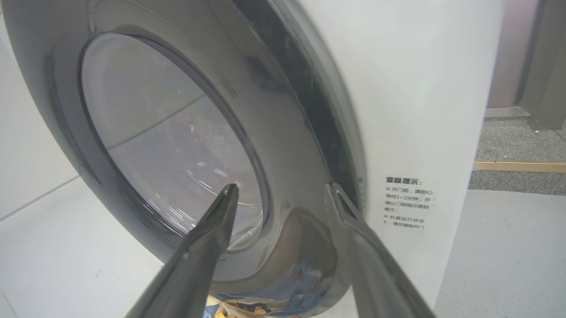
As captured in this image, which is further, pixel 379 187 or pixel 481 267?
pixel 481 267

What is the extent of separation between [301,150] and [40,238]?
171.9 cm

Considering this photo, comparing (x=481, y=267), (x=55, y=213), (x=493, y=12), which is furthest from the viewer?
(x=55, y=213)

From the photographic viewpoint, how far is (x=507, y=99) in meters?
0.86

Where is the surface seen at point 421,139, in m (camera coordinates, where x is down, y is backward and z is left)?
(-0.012, -0.136, -0.089)

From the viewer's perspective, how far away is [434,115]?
0.416ft

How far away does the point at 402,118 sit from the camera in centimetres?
13.5

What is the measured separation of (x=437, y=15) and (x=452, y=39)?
14 millimetres

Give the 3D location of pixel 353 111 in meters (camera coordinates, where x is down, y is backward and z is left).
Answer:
(-0.031, -0.145, -0.048)

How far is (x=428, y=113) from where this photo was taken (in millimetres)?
128

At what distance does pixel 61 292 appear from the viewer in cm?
78.1

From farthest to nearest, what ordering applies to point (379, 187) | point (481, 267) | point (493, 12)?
point (481, 267) → point (379, 187) → point (493, 12)

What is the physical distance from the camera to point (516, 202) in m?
0.67

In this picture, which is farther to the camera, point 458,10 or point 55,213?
point 55,213

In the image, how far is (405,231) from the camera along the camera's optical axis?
0.17 meters

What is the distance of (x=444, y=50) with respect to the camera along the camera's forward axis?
11.0 cm

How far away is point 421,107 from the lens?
0.420 ft

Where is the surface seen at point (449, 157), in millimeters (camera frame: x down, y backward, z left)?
(0, -135, -107)

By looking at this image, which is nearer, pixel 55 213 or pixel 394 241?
pixel 394 241

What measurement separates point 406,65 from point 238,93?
98 millimetres

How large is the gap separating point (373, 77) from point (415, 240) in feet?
0.45

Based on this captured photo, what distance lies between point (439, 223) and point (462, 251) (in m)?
0.61

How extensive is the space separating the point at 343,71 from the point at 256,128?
66 millimetres
